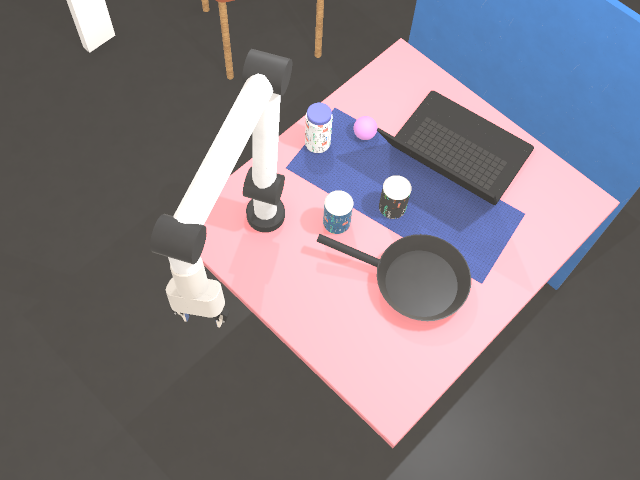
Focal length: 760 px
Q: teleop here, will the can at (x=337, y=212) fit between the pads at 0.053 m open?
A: no
